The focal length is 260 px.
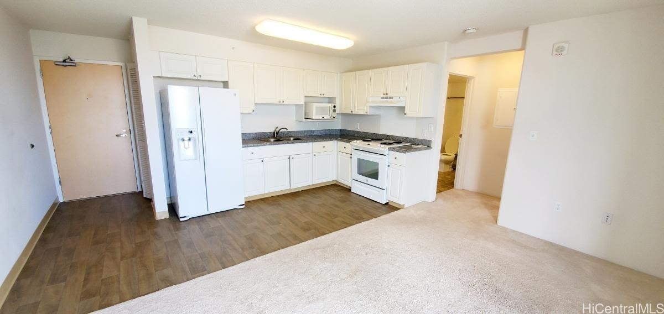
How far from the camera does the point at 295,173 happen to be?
445cm

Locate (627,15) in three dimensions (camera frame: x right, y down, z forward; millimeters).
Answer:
(2709, -1302, 2414)

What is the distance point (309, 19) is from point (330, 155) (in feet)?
8.08

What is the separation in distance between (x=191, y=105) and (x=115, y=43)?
6.45 feet

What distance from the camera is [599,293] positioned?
217 centimetres

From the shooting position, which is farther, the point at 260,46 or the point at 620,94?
the point at 260,46

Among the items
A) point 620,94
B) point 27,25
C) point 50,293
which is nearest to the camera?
point 50,293

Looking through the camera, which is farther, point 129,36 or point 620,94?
point 129,36

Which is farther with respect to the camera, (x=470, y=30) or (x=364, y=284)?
(x=470, y=30)

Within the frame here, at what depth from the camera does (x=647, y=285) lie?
2.30 meters

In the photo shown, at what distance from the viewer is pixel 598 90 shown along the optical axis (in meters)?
2.61

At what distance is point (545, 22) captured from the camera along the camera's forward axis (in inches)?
111

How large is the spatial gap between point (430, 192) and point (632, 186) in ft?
6.91

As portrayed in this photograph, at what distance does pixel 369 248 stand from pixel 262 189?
209 centimetres

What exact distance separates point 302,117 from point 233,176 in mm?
1752

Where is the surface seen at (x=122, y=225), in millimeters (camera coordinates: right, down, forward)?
(-2576, 838, 3227)

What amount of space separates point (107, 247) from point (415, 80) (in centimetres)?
420

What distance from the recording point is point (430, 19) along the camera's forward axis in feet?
9.10

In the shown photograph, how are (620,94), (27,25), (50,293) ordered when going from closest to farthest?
(50,293)
(620,94)
(27,25)

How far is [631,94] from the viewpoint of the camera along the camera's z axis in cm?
245

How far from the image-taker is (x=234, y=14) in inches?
108

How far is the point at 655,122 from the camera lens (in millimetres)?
2354

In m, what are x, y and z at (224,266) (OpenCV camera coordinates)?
(-1.00, 1.02, 2.45)
